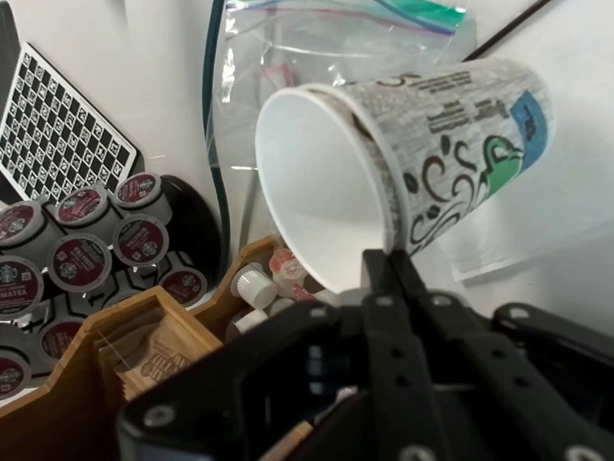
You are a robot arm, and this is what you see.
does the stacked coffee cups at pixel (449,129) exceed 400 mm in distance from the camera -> no
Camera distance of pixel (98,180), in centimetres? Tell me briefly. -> In camera coordinates, pixel (98,180) has a depth of 61.2 cm.
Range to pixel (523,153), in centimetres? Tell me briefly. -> Pixel (523,153) has a depth from the camera of 20.1 cm.
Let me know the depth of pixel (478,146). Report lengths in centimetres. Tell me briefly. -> The camera sees pixel (478,146) at a depth of 17.8 cm.
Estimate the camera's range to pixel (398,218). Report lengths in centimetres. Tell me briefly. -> Pixel (398,218) appears at a camera distance of 15.7 cm.
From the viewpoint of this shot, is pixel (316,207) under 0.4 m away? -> yes
